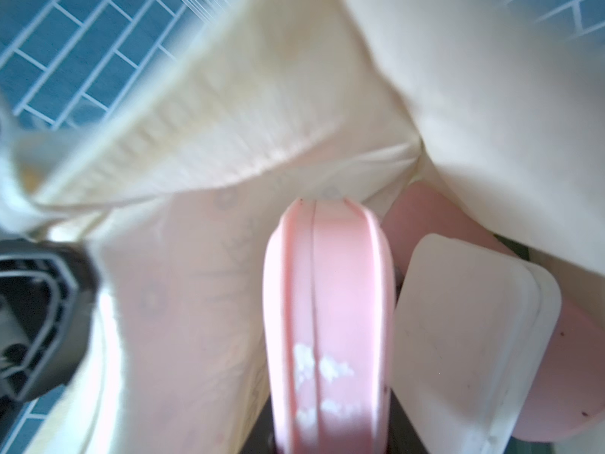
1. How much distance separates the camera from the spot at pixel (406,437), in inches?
That's 2.4 inches.
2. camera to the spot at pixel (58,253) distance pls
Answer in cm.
The camera is 8.5 centimetres from the spot at pixel (58,253).
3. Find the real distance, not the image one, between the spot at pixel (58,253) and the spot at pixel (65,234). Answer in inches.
Looks like 0.2 inches.
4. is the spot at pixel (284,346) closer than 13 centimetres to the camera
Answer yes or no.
yes
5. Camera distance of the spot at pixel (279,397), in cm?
Looks like 6.5 centimetres.
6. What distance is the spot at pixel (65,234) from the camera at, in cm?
That's 8.6 centimetres.
